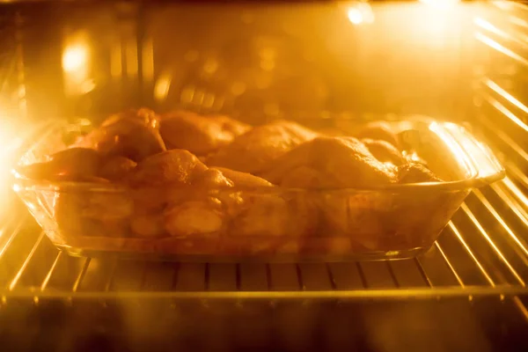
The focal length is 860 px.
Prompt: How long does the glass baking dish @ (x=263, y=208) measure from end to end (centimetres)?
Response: 33.6

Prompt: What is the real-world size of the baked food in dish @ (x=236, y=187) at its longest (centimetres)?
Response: 31.3

